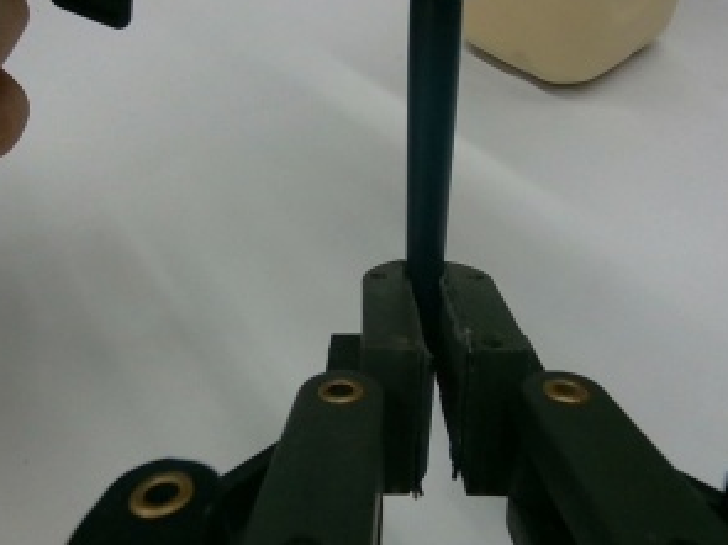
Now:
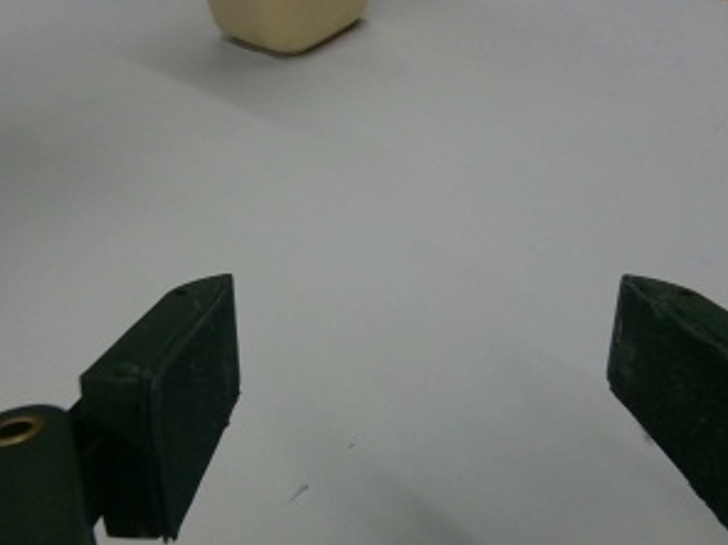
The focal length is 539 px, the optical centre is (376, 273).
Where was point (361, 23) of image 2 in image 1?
[653, 47]
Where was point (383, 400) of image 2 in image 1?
out of view
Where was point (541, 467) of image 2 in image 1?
out of view
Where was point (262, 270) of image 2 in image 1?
hidden
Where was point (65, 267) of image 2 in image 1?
hidden
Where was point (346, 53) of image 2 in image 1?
[638, 93]
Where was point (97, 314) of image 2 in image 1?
hidden
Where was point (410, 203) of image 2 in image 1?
out of view
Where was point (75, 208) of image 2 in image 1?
[311, 303]
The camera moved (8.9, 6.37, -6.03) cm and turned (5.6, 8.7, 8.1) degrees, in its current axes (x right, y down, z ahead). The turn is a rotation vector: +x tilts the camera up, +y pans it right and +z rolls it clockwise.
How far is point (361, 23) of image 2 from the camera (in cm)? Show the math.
Same point in image 1: (653, 47)
Lens distortion: small
Without the rotation = (653, 47) rotated by (-5.6, -8.7, -8.1) degrees = (522, 90)
Disparity in x = 522 - 361 = 161 px
Pixels from centre = 522 - 376 = 146 px
Depth = (focal length · move right - pixels from centre · move ahead) / disparity = (539 · 8.9 - 146 · (-6.03)) / 161 = (4797.1 - (-880.38)) / 161 = 5677.48 / 161 = 35.3 cm
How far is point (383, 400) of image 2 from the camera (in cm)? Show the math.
Same point in image 1: out of view, so can't triangulate
Depth ≈ 16.5 cm
